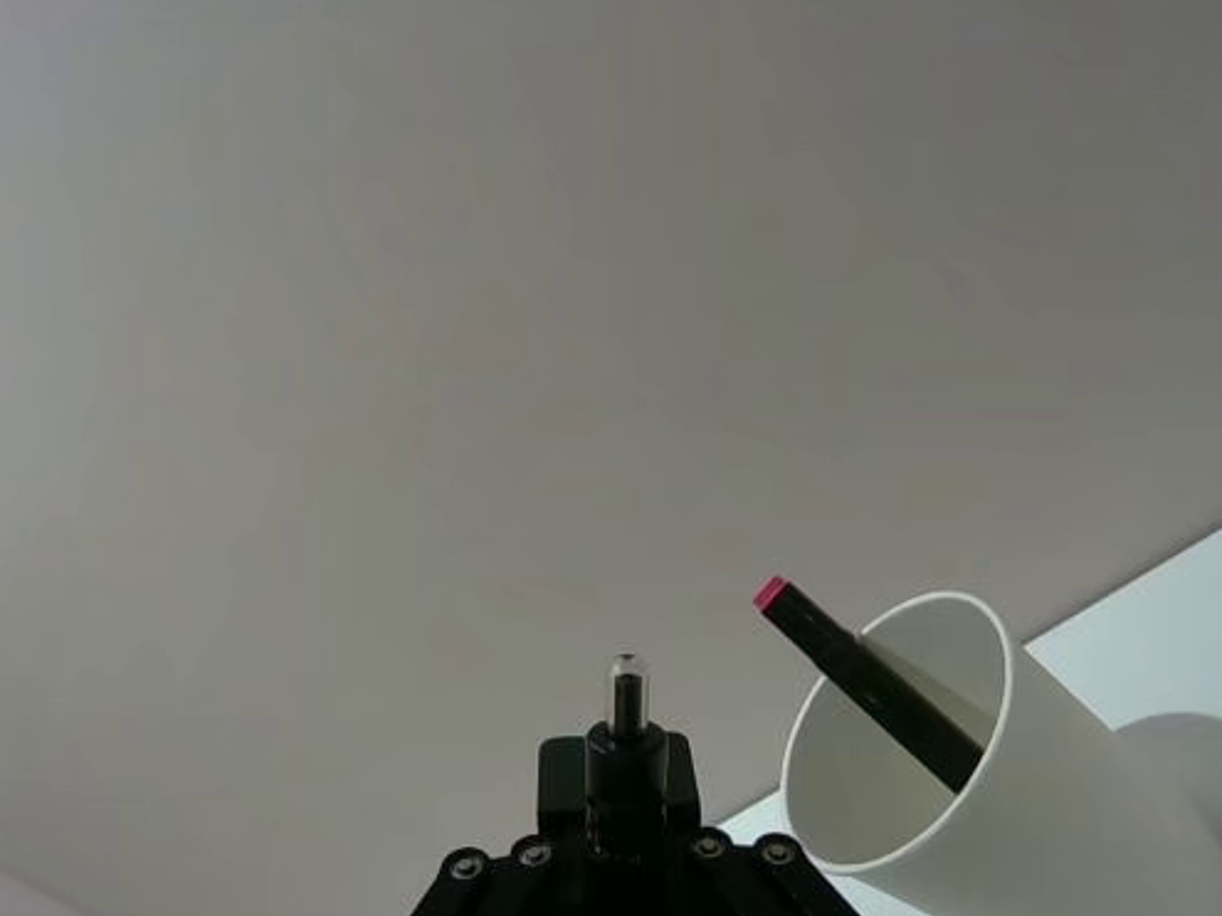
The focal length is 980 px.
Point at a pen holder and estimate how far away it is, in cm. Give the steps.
Pixel: (1065, 855)
Opposite edges: (933, 914), (1109, 731)
Size in the image = sqrt((1109 - 933)^2 + (914 - 731)^2) = 254 px
Real size: about 7.0 cm
Depth = focal length * real size / size in the image = 980 * 7.0 / 254 = 27.0 cm
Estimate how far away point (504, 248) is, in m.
0.364
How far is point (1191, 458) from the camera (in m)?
0.361
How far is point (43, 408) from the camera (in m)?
0.461
